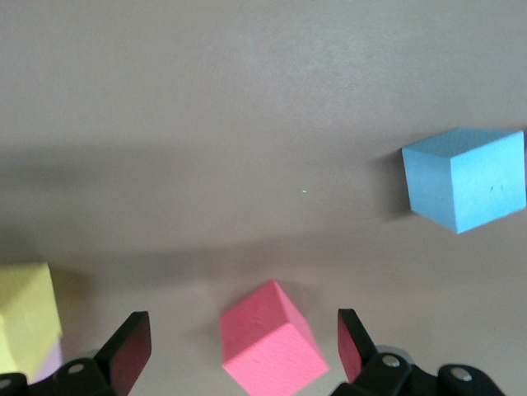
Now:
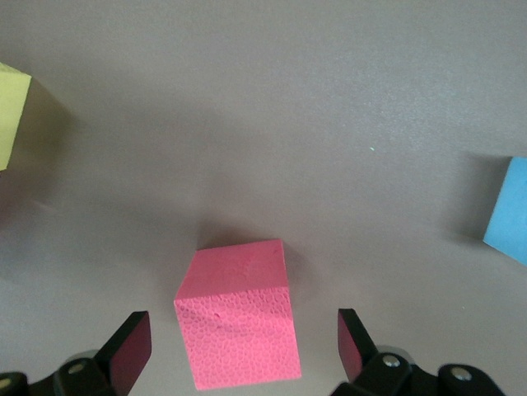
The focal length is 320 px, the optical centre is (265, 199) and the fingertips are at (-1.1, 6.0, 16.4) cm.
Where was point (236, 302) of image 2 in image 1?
[263, 347]
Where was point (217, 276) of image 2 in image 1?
[243, 333]
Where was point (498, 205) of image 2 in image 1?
[409, 183]
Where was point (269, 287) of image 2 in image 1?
[279, 328]
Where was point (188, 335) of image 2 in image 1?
[244, 382]
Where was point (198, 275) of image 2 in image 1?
[230, 337]
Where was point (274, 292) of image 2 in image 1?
[284, 329]
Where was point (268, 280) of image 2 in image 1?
[276, 321]
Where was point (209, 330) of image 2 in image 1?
[255, 372]
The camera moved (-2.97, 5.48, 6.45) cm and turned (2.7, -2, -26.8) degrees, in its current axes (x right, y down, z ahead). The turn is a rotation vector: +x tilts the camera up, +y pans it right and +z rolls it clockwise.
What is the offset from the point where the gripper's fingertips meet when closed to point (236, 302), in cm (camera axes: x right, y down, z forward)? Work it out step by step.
Same point in image 1: (263, 347)
Lens distortion: small
Without the rotation = (263, 347) rotated by (-2.7, 2, 26.8) degrees = (203, 350)
Shift in y = 350 - 302 = 48 px
Pixels from centre = 350 - 199 = 151 px
Depth = (focal length × move down - pixels from centre × move ahead) / shift = (320 × 5.48 - 151 × 6.45) / 48 = (1753.6 - 973.95) / 48 = 779.65 / 48 = 16.2 cm
Right of the camera = (x - centre x) × depth / focal length = (236 - 265) × 16.2 / 320 = -1.5 cm
Down from the camera = (y - centre y) × depth / focal length = (302 - 199) × 16.2 / 320 = 5.2 cm
Offset = (right, down, depth) - fingertips = (-1.5, 5.2, 16.2) - (-1.1, 6.0, 16.4) = (-0.4, -0.8, -0.2) cm
Is that point where the fingertips would close? yes
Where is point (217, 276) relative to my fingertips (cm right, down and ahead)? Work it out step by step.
Same point in image 1: (243, 333)
Lens distortion: small
Without the rotation = (243, 333) rotated by (-2.7, 2, 26.8) degrees = (191, 327)
Shift in y = 327 - 276 = 51 px
Pixels from centre = 327 - 199 = 128 px
Depth = (focal length × move down - pixels from centre × move ahead) / shift = (320 × 5.48 - 128 × 6.45) / 51 = (1753.6 - 825.6) / 51 = 928 / 51 = 18.2 cm
Right of the camera = (x - centre x) × depth / focal length = (217 - 265) × 18.2 / 320 = -2.7 cm
Down from the camera = (y - centre y) × depth / focal length = (276 - 199) × 18.2 / 320 = 4.4 cm
Offset = (right, down, depth) - fingertips = (-2.7, 4.4, 18.2) - (-1.1, 6.0, 16.4) = (-1.6, -1.6, 1.8) cm
Is that point where the fingertips would close? no
